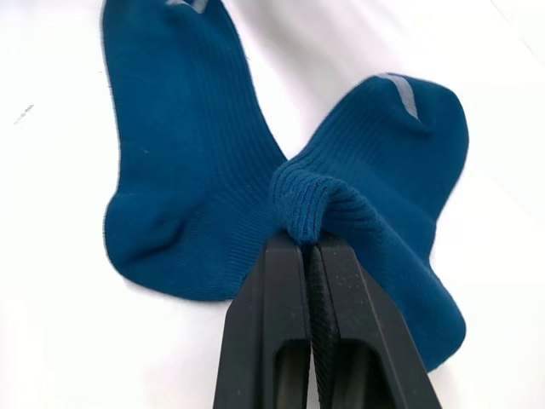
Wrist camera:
Need depth of the flat sock @ (x=180, y=170) from the camera. (in inches) Digits only. Answer: 6.2
Need depth of point (x=301, y=112) from the camera. (in inches) Digits only. Answer: 7.5
Need depth of point (x=81, y=59) from the camera. (in inches) Digits only. Answer: 7.4
Need depth of point (x=474, y=26) from the camera. (in inches) Digits only. Answer: 9.8
Need depth of point (x=501, y=372) from the camera. (in inches) Digits only. Answer: 5.8
Need depth of point (x=409, y=163) from the camera. (in inches) Digits only. Answer: 6.9
Compute the depth of point (x=143, y=375) in camera coordinates. (in inches) Digits only. Answer: 5.0
